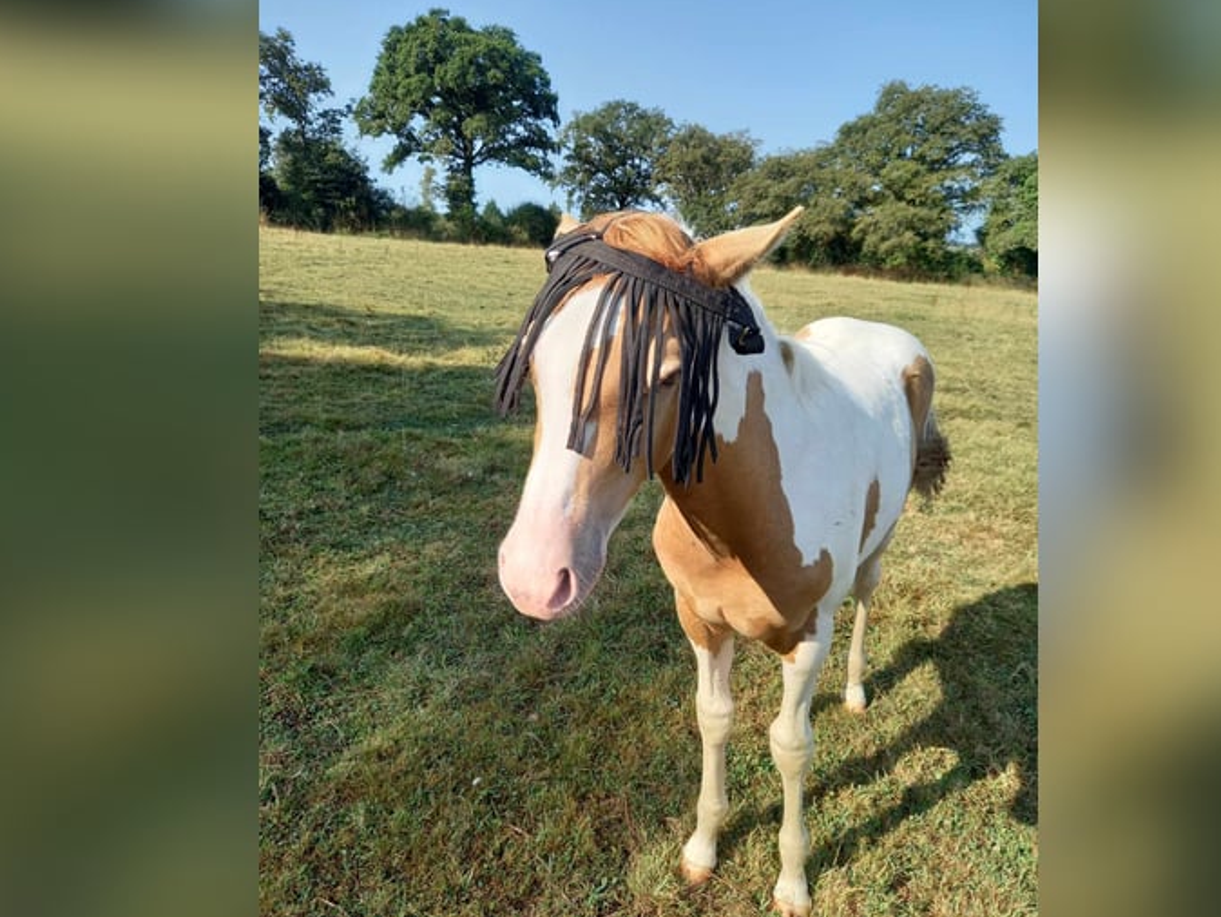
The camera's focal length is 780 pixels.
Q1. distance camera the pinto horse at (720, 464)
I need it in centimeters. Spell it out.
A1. one hundred forty-four centimetres

